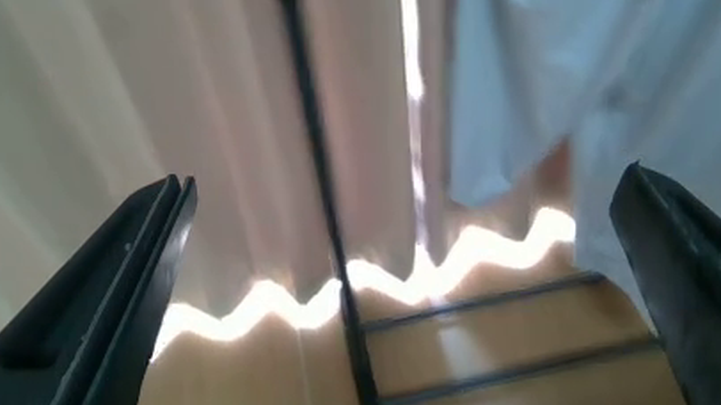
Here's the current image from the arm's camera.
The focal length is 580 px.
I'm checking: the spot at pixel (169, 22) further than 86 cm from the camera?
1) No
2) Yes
1
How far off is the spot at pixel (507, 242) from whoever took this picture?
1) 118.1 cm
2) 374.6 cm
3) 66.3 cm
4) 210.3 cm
1
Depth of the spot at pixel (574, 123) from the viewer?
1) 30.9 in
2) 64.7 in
1
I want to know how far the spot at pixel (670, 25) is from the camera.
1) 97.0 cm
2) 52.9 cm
2
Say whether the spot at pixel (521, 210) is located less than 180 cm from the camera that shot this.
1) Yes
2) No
1
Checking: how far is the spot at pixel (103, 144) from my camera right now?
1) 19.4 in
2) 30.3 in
2
